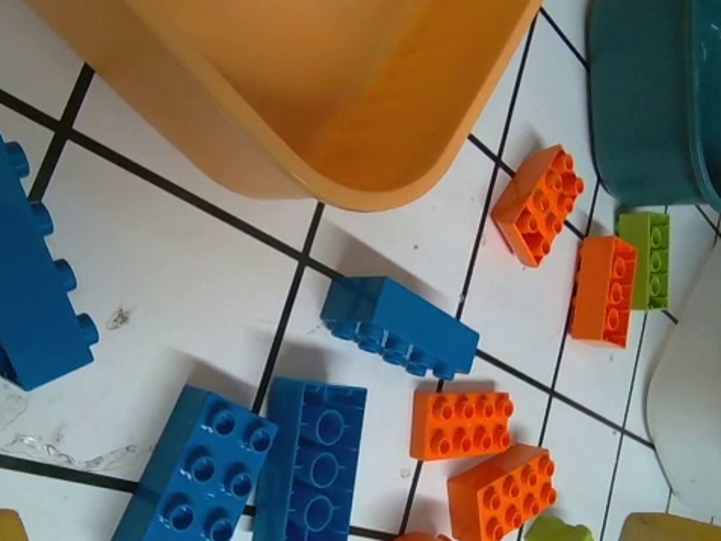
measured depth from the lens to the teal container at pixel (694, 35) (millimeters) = 308
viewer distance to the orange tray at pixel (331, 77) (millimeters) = 244
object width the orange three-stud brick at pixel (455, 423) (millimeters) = 31
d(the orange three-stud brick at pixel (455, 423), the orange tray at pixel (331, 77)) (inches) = 6.6
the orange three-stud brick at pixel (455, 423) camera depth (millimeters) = 288
